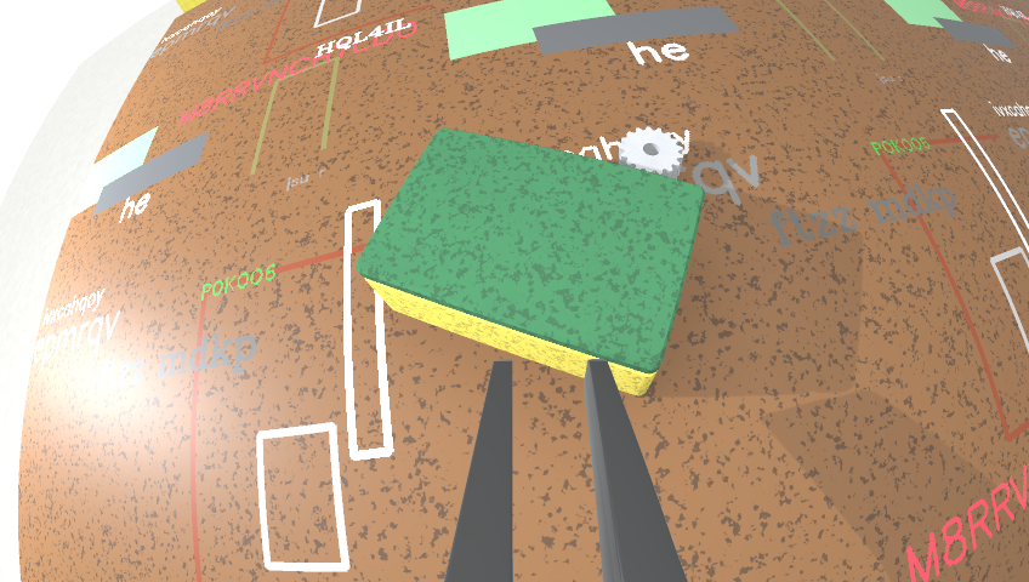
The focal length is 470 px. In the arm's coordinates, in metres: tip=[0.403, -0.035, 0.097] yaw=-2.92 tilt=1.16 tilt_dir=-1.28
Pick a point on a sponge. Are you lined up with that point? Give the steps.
Sponge: pixel (539, 252)
Going straight down, the gripper lands at: (557, 403)
Gap right in the image: about -0.002 m
Gap up in the image: about 0.038 m
Image right, in the arm's axes = (cos(yaw), sin(yaw)) = (cos(-2.92), sin(-2.92)) = (-0.976, -0.220)
Image up, in the arm's axes = (-sin(yaw), cos(yaw)) = (0.220, -0.976)
Move = gap right * image right + gap up * image up = -0.002 * (-0.976, -0.220) + 0.038 * (0.220, -0.976) = (0.010, -0.037) m
Goal = tip + move = (0.403, -0.035) + (0.010, -0.037) = (0.413, -0.072) m
Length of the move = sqrt(0.010^2 + (-0.037)^2) = 0.038 m
Lined up (within 0.02 m)? 0.038 >= 0.02, so no
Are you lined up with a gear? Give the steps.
Gear: pixel (652, 146)
Going straight down, the gripper lands at: (557, 403)
Gap right in the image: about 0.045 m
Gap up in the image: about 0.101 m
Image right, in the arm's axes = (cos(yaw), sin(yaw)) = (cos(-2.92), sin(-2.92)) = (-0.976, -0.220)
Image up, in the arm's axes = (-sin(yaw), cos(yaw)) = (0.220, -0.976)
Move = gap right * image right + gap up * image up = 0.045 * (-0.976, -0.220) + 0.101 * (0.220, -0.976) = (-0.022, -0.108) m
Goal = tip + move = (0.403, -0.035) + (-0.022, -0.108) = (0.381, -0.143) m
Length of the move = sqrt((-0.022)^2 + (-0.108)^2) = 0.110 m
Lined up (within 0.02 m)? 0.110 >= 0.02, so no
